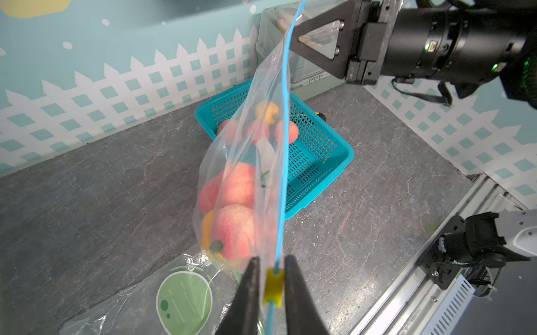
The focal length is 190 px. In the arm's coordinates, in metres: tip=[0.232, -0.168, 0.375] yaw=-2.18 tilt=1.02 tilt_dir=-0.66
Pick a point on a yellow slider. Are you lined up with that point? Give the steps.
Yellow slider: pixel (273, 286)
Going straight down, the gripper lands at: (270, 268)
Gap right in the image ~ 0.000 m
Gap up in the image ~ -0.007 m
Image right, in the arm's axes = (cos(yaw), sin(yaw)) = (cos(-2.18), sin(-2.18)) = (-0.572, -0.820)
Image up, in the arm's axes = (-sin(yaw), cos(yaw)) = (0.820, -0.572)
Move = gap right * image right + gap up * image up = 0.000 * (-0.572, -0.820) + (-0.007) * (0.820, -0.572) = (-0.006, 0.004) m
New position = tip + move = (0.232, -0.168) + (-0.006, 0.004) = (0.226, -0.164) m
Length of the move = sqrt((-0.006)**2 + 0.004**2) = 0.007 m
Lined up (within 0.02 m)? 0.007 < 0.02, so yes
